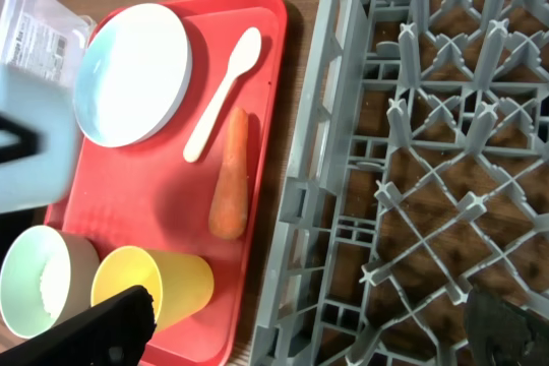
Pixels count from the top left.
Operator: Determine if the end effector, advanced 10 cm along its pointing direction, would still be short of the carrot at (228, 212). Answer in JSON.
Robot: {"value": true}
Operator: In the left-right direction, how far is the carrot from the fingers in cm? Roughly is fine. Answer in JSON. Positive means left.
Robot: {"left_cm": 7}
